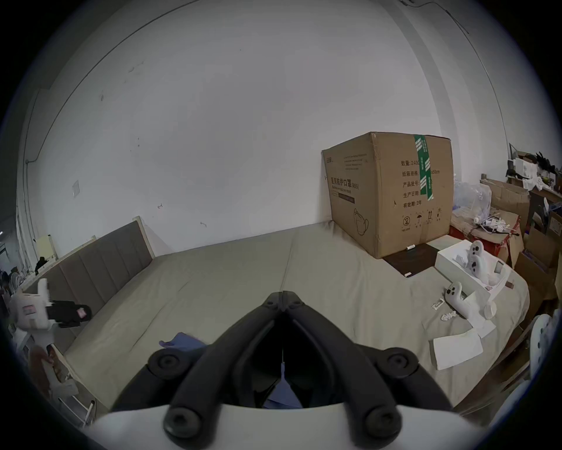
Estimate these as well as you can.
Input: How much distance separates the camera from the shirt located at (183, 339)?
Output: 0.366 metres
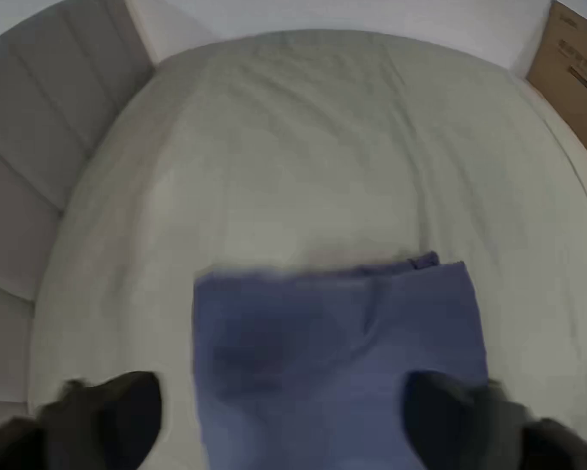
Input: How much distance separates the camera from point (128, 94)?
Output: 0.473 metres
